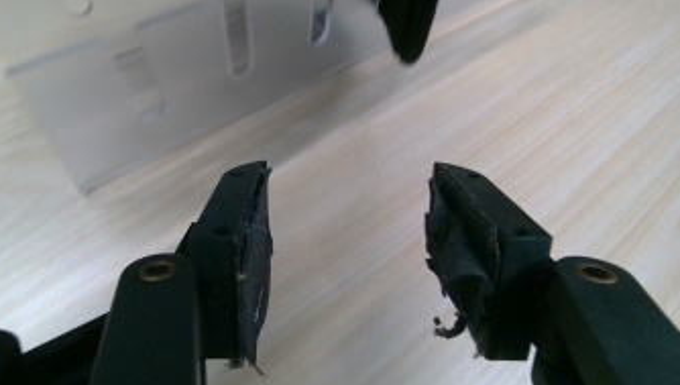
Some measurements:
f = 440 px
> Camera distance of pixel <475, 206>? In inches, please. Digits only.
3.4
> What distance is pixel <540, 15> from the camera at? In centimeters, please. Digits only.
28.1
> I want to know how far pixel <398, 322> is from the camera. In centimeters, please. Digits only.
16.7
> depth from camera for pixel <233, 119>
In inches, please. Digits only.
7.6
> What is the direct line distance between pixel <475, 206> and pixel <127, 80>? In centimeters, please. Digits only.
11.2
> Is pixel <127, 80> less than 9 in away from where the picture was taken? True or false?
True.
